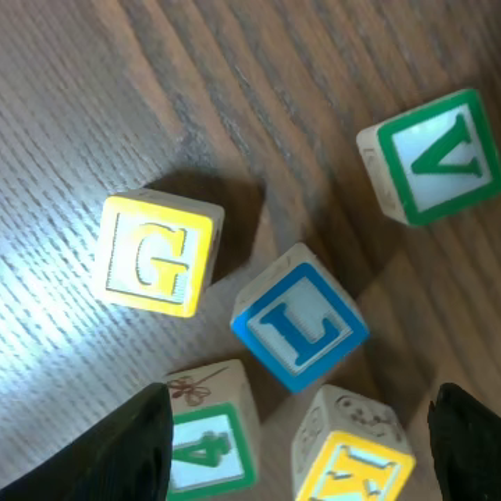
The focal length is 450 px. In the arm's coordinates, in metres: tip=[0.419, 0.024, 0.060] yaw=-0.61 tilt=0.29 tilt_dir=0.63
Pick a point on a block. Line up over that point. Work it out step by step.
Block: pixel (299, 326)
Going straight down, the gripper lands at: (282, 342)
Offset right in the image ≈ 0.005 m
Offset up in the image ≈ 0.005 m
Image right, in the arm's axes = (cos(yaw), sin(yaw)) = (cos(-0.61), sin(-0.61)) = (0.820, -0.573)
Image up, in the arm's axes = (-sin(yaw), cos(yaw)) = (0.573, 0.820)
Move = offset right × image right + offset up × image up = 0.005 × (0.820, -0.573) + 0.005 × (0.573, 0.820) = (0.007, 0.001) m
New position = tip + move = (0.419, 0.024) + (0.007, 0.001) = (0.426, 0.025) m
Length of the move = √(0.007² + 0.001²) = 0.007 m
Lined up already (within 0.02 m)? 0.007 < 0.02, so yes
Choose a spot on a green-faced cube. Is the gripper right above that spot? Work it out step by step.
Green-faced cube: pixel (429, 153)
Going straight down, the gripper lands at: (282, 342)
Offset right in the image ≈ 0.040 m
Offset up in the image ≈ 0.055 m
Image right, in the arm's axes = (cos(yaw), sin(yaw)) = (cos(-0.61), sin(-0.61)) = (0.820, -0.573)
Image up, in the arm's axes = (-sin(yaw), cos(yaw)) = (0.573, 0.820)
Move = offset right × image right + offset up × image up = 0.040 × (0.820, -0.573) + 0.055 × (0.573, 0.820) = (0.064, 0.022) m
New position = tip + move = (0.419, 0.024) + (0.064, 0.022) = (0.483, 0.046) m
Length of the move = √(0.064² + 0.022²) = 0.068 m
Lined up (within 0.02 m)? 0.068 ≥ 0.02, so no
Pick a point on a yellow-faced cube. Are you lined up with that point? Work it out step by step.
Yellow-faced cube: pixel (352, 452)
Going straight down, the gripper lands at: (282, 342)
Offset right in the image ≈ 0.023 m
Offset up in the image ≈ -0.038 m
Image right, in the arm's axes = (cos(yaw), sin(yaw)) = (cos(-0.61), sin(-0.61)) = (0.820, -0.573)
Image up, in the arm's axes = (-sin(yaw), cos(yaw)) = (0.573, 0.820)
Move = offset right × image right + offset up × image up = 0.023 × (0.820, -0.573) + (-0.038) × (0.573, 0.820) = (-0.003, -0.044) m
New position = tip + move = (0.419, 0.024) + (-0.003, -0.044) = (0.416, -0.020) m
Length of the move = √((-0.003)² + (-0.044)²) = 0.044 m
Lined up (within 0.02 m)? 0.044 ≥ 0.02, so no
